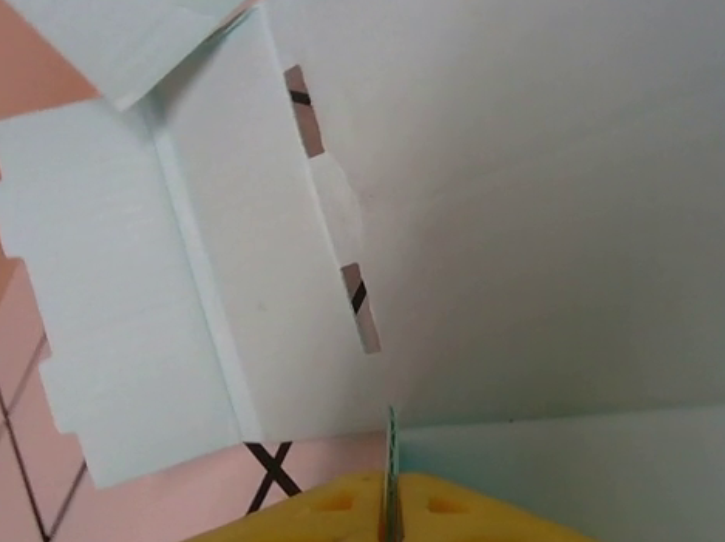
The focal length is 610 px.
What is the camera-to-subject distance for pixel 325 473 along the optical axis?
0.150 metres

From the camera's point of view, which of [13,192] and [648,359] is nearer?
[648,359]

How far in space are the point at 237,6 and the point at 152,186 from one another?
0.051 metres

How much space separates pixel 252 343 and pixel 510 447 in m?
0.072

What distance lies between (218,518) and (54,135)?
4.40 inches

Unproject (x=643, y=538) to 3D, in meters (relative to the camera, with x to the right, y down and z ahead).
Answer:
(0.045, 0.043, 0.095)

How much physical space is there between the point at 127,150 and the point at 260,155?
3.9 centimetres

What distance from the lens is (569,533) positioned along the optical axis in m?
0.071

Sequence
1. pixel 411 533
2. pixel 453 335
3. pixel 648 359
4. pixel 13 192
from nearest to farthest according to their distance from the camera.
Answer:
pixel 411 533 < pixel 648 359 < pixel 453 335 < pixel 13 192

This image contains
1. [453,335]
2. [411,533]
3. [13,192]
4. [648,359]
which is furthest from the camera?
[13,192]

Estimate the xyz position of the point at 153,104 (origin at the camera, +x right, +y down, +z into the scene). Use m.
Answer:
(-0.053, -0.043, 0.158)

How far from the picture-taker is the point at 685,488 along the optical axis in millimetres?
94

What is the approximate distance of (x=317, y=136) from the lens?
13.4 centimetres

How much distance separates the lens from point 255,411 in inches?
6.39

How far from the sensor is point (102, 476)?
0.152m

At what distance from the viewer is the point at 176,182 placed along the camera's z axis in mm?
159

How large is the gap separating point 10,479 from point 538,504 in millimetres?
276

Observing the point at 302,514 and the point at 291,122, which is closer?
the point at 302,514

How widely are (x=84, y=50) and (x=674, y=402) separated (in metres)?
0.139

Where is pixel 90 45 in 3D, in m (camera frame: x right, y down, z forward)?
(-0.060, -0.050, 0.137)

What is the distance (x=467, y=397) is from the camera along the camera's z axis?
0.123m

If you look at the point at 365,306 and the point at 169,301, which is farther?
the point at 169,301

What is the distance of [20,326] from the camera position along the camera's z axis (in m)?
0.346
